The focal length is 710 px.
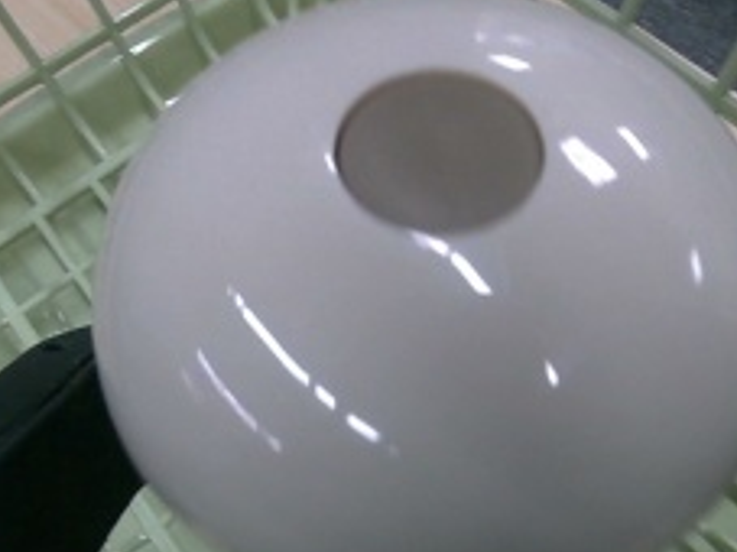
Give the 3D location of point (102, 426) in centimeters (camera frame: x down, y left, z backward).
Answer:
(1.7, 3.1, -8.2)

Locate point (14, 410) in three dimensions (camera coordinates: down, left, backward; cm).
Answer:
(1.3, 3.5, -7.0)

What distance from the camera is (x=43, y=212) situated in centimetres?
25.7

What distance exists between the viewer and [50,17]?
35.2 centimetres

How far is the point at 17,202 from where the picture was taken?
0.261 m

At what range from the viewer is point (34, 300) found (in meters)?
0.241

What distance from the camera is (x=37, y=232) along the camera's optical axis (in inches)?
10.16

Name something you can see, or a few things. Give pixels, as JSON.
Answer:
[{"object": "glossy white ball", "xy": [439, 310]}]

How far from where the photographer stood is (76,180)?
10.38 inches

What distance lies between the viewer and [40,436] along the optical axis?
0.227 feet

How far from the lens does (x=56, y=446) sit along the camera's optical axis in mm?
72

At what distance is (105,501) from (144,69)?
21.7 cm
